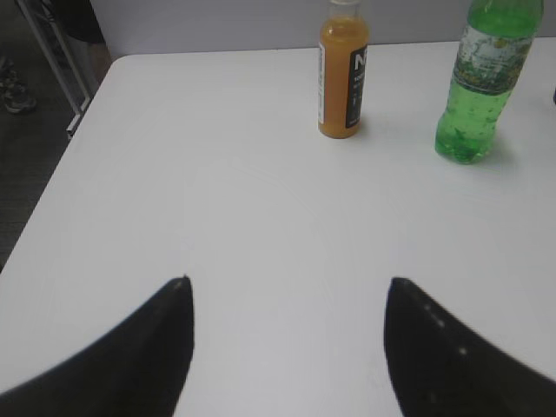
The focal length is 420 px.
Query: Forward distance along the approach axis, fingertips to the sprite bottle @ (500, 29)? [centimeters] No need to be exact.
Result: About 27 centimeters.
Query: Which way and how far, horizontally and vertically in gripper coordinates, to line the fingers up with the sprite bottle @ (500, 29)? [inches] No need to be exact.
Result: The gripper should go 7 inches right and 3 inches up.
